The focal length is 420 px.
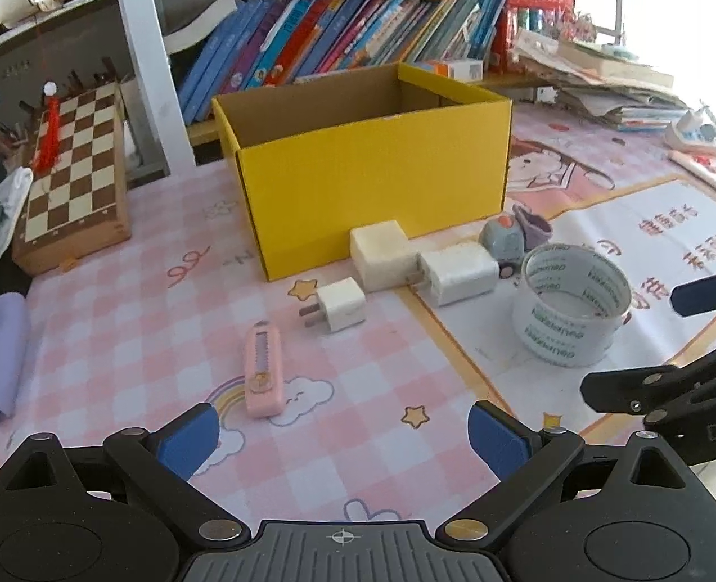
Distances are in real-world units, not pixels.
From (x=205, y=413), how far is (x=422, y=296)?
0.734ft

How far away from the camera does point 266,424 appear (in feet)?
0.79

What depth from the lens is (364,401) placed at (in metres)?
0.25

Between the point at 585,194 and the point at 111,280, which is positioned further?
the point at 585,194

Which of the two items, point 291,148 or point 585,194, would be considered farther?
point 585,194

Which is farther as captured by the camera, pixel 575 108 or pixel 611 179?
pixel 575 108

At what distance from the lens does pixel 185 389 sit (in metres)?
0.26

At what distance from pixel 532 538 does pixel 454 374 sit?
20.9 cm

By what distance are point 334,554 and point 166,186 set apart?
0.56 meters

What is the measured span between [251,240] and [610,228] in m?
0.36

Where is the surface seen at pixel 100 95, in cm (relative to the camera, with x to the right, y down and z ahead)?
(-36.1, -28.2, 46.7)

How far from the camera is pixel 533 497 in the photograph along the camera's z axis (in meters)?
0.07

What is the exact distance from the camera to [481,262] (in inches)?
11.87

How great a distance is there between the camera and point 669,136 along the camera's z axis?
0.54m

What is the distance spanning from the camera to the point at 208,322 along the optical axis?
1.025ft

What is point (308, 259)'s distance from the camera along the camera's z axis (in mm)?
343

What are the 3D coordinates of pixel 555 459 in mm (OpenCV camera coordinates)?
(43, 36, 78)

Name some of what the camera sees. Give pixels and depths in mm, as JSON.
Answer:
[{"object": "pink utility knife", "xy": [264, 370], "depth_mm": 250}, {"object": "pink checked tablecloth", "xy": [130, 311], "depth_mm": 330}, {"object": "cream block", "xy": [381, 255], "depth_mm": 313}, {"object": "yellow box", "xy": [372, 193], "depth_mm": 326}, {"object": "smaller white plug adapter", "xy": [341, 304], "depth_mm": 282}, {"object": "chessboard case", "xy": [74, 171], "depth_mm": 406}]
